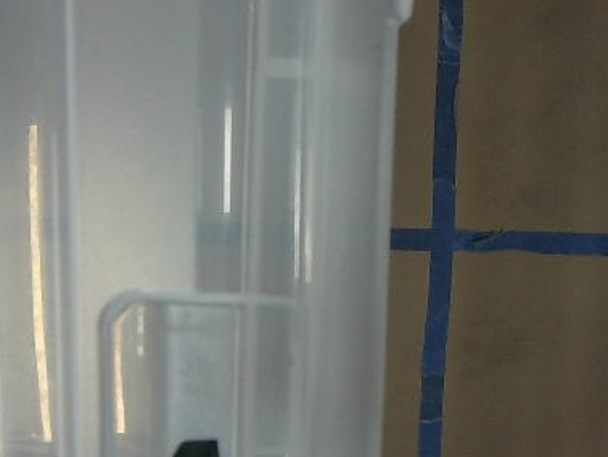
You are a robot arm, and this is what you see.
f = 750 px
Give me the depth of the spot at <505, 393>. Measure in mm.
~338mm

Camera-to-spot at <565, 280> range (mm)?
~324mm

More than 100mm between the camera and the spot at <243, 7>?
yes

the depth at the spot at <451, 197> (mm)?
~321mm

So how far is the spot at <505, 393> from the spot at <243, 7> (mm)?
~205mm

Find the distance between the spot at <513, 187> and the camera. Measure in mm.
~317mm

